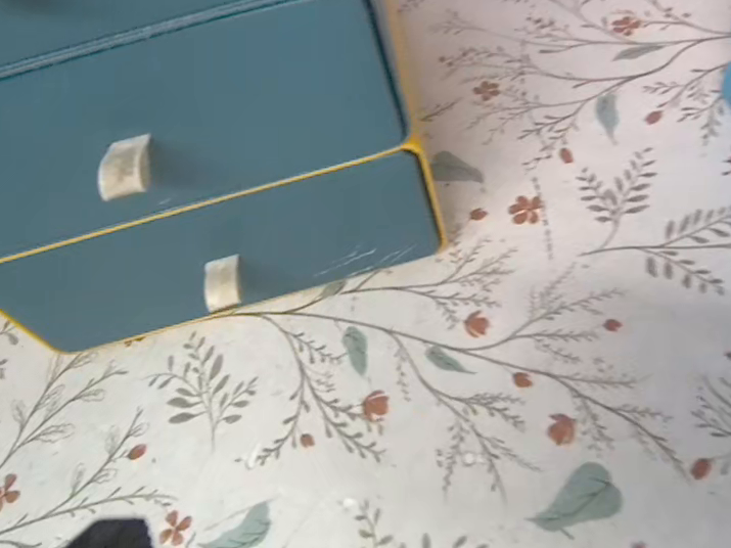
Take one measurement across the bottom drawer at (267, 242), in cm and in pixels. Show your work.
Real size ≈ 18.7 cm
Edge pixels: (6, 314), (429, 198)
Size in the image = √((429 − 6)² + (314 − 198)²) = 439 px
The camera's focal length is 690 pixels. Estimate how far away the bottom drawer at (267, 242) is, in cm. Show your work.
Depth = focal length × real size ÷ size in the image = 690 × 18.7 ÷ 439 = 29.4 cm
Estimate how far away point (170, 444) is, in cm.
29.4
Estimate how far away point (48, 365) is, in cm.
32.8
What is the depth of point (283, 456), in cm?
28.4
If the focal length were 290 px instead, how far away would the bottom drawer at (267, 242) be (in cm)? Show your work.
Depth = focal length × real size ÷ size in the image = 290 × 18.7 ÷ 439 = 12.4 cm
